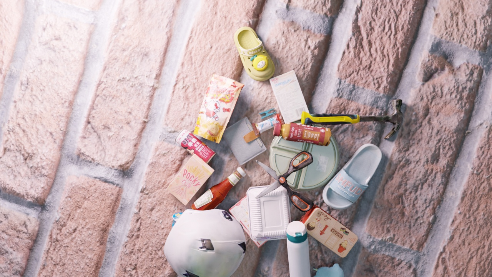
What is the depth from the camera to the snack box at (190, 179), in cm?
113.3
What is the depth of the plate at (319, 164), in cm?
114.2
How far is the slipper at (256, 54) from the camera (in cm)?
112.3
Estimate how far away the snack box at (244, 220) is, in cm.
114.8
